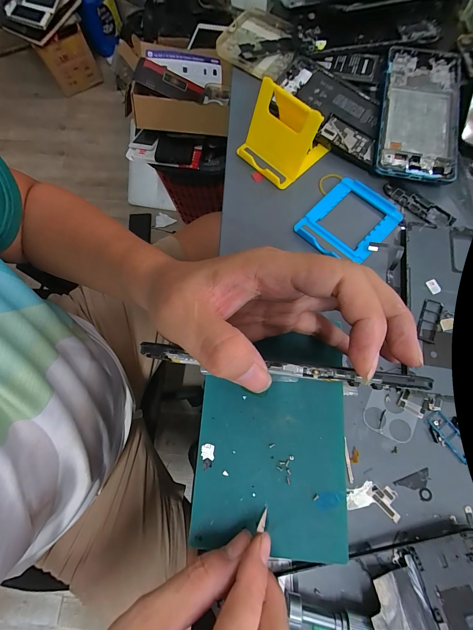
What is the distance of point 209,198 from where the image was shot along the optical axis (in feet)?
2.86

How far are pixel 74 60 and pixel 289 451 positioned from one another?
69.49 inches

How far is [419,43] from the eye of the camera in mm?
293

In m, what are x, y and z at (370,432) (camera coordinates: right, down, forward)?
(0.107, 0.093, 0.213)

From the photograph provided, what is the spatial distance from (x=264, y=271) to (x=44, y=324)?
0.795 ft

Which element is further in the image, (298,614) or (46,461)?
(46,461)

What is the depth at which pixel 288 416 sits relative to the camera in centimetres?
20.3

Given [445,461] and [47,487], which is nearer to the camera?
[445,461]

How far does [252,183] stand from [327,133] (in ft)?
0.30

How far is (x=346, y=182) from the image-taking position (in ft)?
0.88

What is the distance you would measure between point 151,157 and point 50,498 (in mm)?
750

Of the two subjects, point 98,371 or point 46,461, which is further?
point 98,371

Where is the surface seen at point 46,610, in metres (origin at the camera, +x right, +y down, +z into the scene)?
(-0.538, 0.839, 0.760)

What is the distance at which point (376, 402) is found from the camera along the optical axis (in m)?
0.22

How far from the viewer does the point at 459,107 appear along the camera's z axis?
0.27m

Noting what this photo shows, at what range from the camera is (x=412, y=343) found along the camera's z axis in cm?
14.5

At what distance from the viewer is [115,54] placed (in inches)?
50.58

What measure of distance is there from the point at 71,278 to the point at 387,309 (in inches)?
12.30

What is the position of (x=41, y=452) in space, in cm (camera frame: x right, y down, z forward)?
(-19.0, 13.4, 26.1)

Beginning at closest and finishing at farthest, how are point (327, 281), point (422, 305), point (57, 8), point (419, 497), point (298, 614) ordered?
point (327, 281)
point (298, 614)
point (419, 497)
point (422, 305)
point (57, 8)

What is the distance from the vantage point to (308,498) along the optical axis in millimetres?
187

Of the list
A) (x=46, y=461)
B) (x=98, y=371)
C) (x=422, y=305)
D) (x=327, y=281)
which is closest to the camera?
(x=327, y=281)

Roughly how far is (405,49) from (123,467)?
0.67 meters
